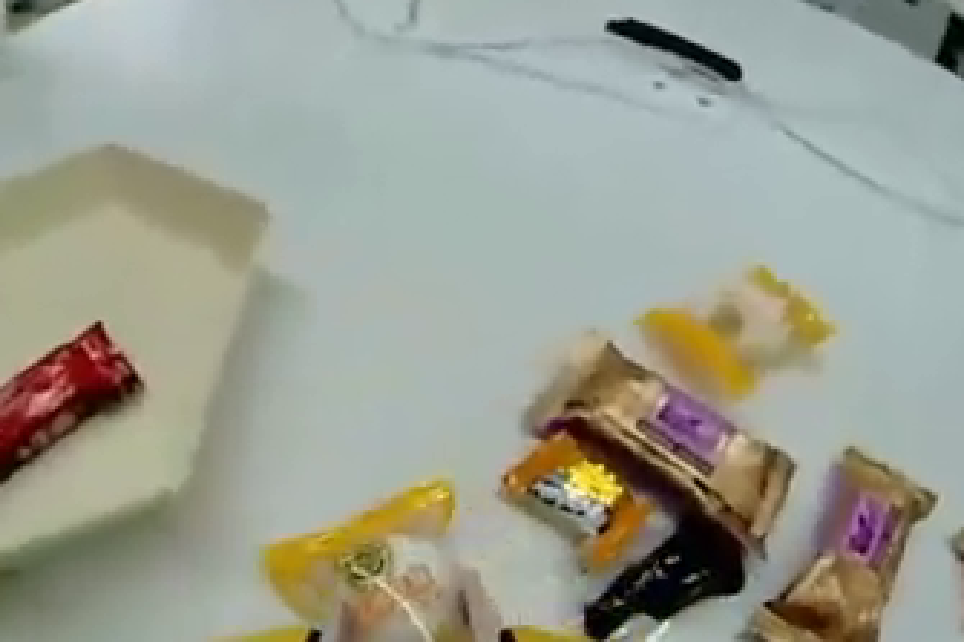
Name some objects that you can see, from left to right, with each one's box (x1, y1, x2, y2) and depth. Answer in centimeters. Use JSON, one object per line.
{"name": "brown candy bar", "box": [527, 334, 794, 550], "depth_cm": 16.0}
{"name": "black wrapped candy", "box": [584, 521, 745, 642], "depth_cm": 15.0}
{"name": "yellow wrapped snack", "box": [642, 265, 835, 400], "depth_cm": 20.1}

